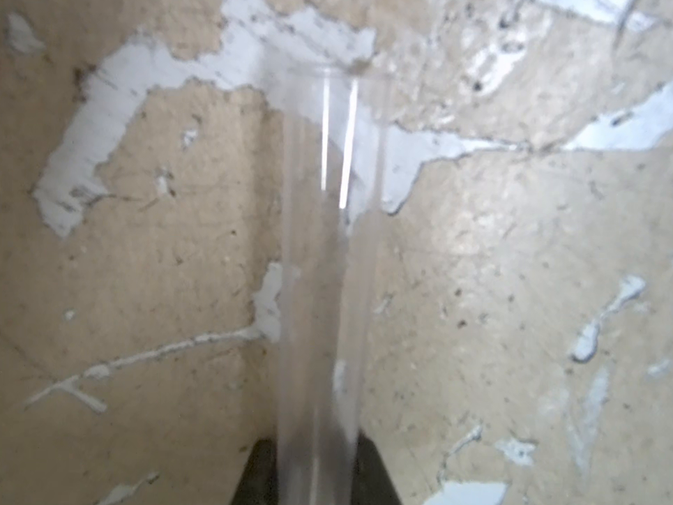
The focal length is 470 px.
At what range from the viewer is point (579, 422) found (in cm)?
10.0

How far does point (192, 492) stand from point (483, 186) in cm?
8.3

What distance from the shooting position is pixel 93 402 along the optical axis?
93 millimetres

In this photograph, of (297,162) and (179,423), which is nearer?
(297,162)

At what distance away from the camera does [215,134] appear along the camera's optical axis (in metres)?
0.07

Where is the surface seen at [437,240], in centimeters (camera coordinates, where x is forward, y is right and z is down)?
(8.3, 1.7, -0.2)

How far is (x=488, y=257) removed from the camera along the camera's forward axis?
3.33 inches

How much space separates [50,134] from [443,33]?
2.52 inches

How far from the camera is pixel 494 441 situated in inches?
4.00

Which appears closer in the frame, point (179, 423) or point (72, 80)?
point (72, 80)

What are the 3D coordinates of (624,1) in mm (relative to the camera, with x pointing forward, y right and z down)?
(69, 43, -35)

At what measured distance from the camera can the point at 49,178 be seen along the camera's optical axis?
7.5cm

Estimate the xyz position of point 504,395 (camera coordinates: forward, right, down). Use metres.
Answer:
(0.097, 0.033, 0.026)

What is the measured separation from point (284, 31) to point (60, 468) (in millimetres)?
94

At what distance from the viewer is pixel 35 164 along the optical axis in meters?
0.07

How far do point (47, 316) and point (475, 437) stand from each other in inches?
3.38

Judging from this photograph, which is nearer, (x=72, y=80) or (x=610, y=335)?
(x=72, y=80)

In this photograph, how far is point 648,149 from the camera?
78 millimetres

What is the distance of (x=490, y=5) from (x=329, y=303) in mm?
53

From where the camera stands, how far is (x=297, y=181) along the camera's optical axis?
7.7 cm
